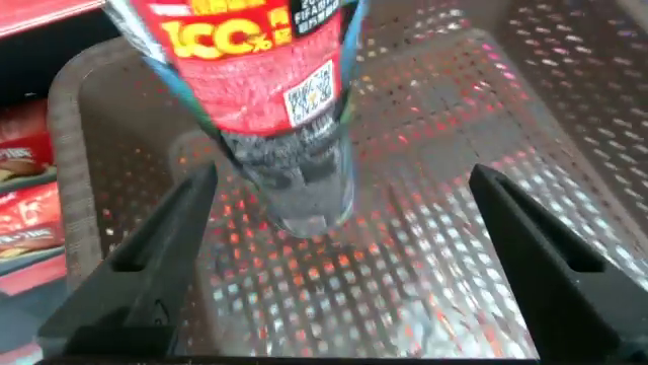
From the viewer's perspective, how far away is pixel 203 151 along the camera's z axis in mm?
267

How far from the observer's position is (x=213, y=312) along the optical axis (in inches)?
8.87

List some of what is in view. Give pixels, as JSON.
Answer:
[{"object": "can", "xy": [273, 112]}]
